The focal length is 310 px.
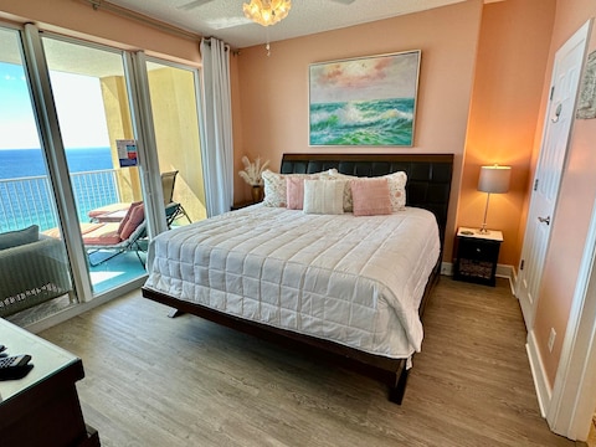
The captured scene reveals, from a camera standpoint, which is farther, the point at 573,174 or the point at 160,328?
the point at 160,328

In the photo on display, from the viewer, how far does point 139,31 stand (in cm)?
289

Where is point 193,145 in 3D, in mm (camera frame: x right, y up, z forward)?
(-1345, 986, 3894)

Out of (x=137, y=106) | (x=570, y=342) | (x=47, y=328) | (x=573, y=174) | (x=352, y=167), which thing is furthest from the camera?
(x=352, y=167)

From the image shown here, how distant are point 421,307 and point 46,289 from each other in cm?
310

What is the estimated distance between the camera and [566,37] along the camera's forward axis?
2318 mm

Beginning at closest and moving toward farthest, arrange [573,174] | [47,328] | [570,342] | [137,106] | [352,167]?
[570,342] < [573,174] < [47,328] < [137,106] < [352,167]

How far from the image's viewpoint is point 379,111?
3.40 m

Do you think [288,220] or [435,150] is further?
[435,150]

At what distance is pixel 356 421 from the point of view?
167 cm

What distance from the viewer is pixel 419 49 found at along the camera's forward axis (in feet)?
10.3

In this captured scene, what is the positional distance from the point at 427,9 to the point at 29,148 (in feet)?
12.3

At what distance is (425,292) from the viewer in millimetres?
2437

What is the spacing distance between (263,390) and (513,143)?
323 cm

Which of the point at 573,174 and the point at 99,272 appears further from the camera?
the point at 99,272

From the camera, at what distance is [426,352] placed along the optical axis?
7.27 ft

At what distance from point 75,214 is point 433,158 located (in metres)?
3.49

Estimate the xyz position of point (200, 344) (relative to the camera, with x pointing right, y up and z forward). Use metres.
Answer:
(-0.74, -0.91, 2.30)

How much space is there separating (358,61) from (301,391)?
3.21m

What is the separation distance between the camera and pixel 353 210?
299 cm

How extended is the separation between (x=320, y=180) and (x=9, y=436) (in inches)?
106

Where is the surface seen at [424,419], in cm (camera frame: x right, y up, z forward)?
(67, -104, 168)

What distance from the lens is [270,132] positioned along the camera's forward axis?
4.15 m
